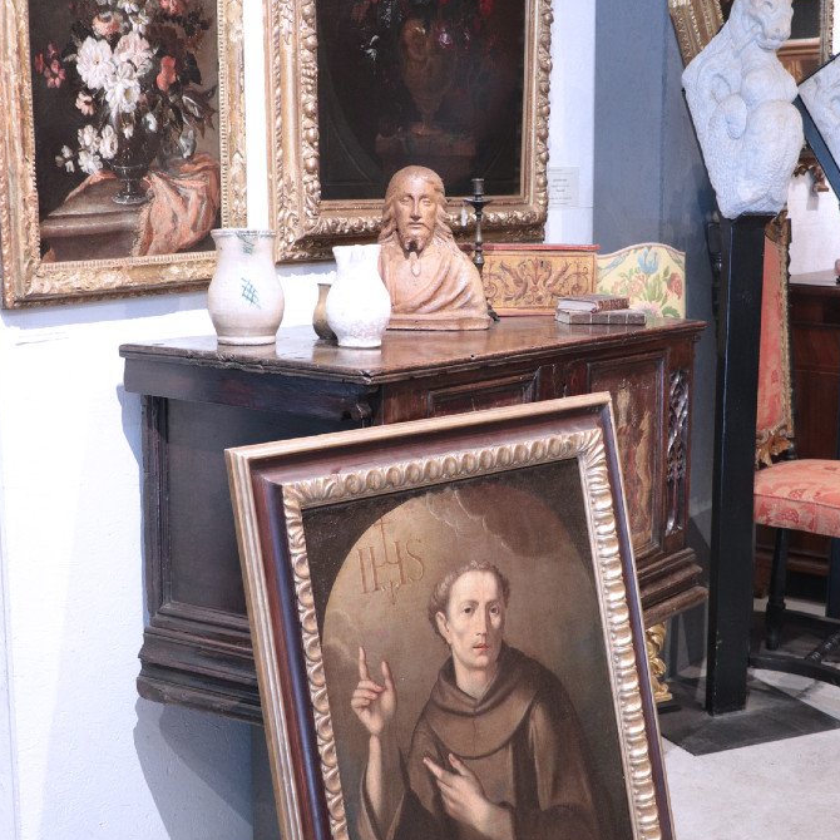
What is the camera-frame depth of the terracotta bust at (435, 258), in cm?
309.0
